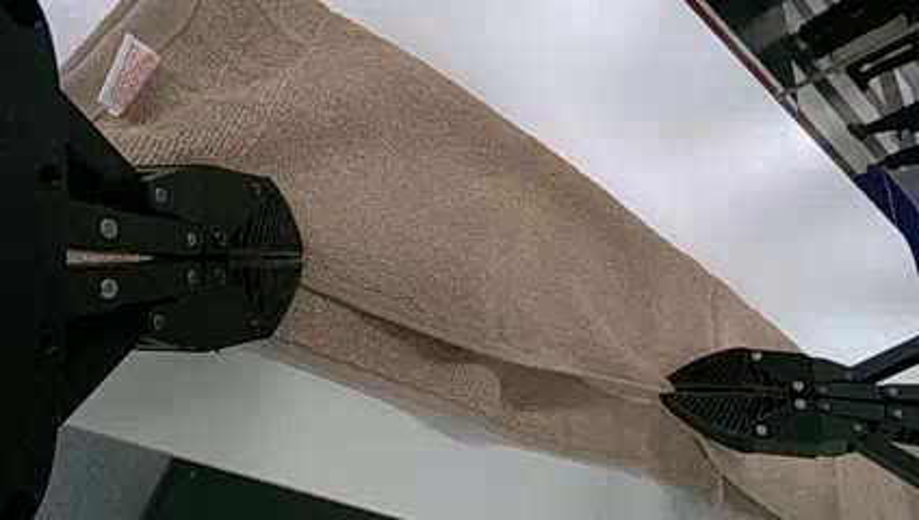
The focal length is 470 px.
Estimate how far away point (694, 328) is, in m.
0.34
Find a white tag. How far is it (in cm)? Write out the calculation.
Location: (128, 74)
Edges: (105, 108), (144, 43)
Size in pixels = √((144 − 105)² + (108 − 43)²) = 76 px
Physical size ≈ 2.9 cm
Depth = focal length × physical size / size in pixels = 470 × 2.9 / 76 = 17.9 cm
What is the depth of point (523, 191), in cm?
28.7
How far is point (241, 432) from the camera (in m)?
0.18
